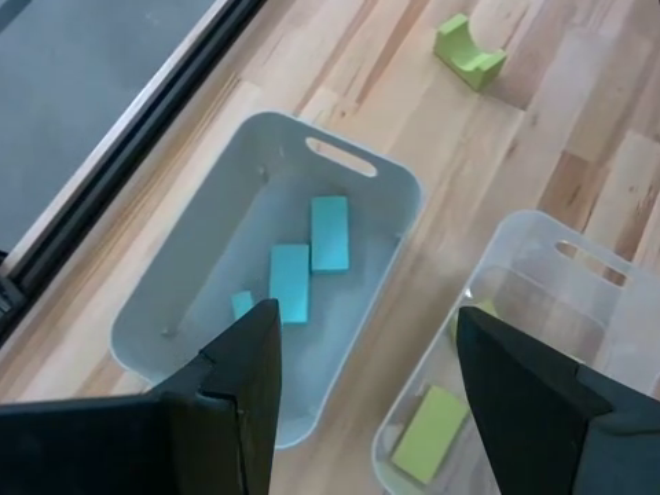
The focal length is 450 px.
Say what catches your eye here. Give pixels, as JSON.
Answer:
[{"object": "clear bin", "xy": [186, 277]}]

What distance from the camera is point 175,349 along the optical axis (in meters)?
0.34

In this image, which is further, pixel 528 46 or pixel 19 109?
pixel 19 109

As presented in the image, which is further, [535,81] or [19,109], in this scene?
[19,109]

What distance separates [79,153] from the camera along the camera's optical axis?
1.39 m

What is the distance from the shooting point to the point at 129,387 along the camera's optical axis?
1.121 ft

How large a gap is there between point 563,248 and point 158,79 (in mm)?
384

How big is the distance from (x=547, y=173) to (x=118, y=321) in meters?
0.35

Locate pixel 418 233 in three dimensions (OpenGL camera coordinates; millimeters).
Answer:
(75, 12, -370)

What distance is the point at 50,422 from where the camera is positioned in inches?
1.49

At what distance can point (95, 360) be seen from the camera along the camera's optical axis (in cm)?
34.8

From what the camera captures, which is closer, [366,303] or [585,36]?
[366,303]

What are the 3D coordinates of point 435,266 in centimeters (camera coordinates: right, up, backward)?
(8.6, -1.5, -36.1)

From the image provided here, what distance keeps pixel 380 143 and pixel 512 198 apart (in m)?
0.12

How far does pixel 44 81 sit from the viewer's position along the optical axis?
1480 mm

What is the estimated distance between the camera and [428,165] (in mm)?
388

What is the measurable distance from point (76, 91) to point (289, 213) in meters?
1.42

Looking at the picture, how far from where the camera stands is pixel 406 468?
0.30 m
